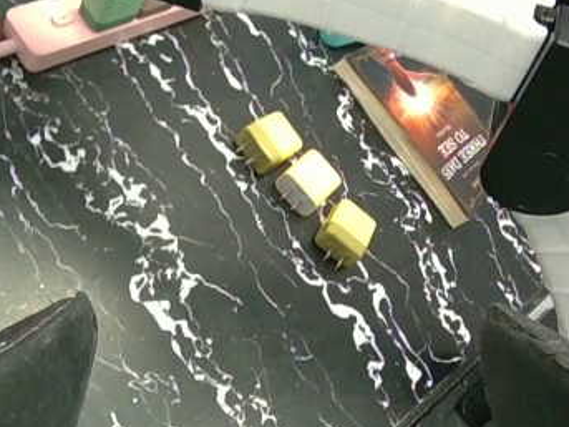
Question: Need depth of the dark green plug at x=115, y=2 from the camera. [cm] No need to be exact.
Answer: 50 cm.

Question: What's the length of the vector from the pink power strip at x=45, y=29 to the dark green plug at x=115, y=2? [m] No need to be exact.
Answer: 0.06 m.

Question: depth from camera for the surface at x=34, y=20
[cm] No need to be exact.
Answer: 49 cm.

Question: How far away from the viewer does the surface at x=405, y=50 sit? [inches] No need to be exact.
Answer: 14 in.

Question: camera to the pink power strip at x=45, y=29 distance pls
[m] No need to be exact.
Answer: 0.50 m.

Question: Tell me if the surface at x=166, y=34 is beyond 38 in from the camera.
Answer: No.

